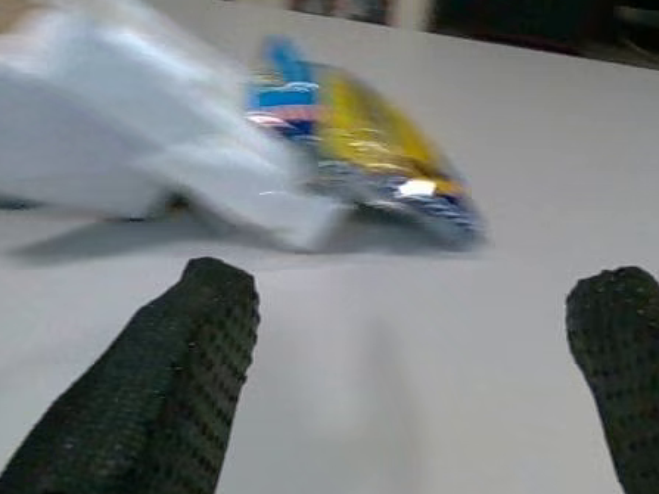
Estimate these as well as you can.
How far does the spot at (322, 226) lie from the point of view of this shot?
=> 28.1 centimeters
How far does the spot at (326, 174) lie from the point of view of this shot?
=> 28.1 centimeters
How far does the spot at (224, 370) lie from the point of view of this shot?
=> 8.5 centimeters
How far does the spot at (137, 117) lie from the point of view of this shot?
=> 25.0 centimeters
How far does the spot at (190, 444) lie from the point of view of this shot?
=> 7.2 centimeters
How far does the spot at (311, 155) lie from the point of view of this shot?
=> 28.0 centimeters
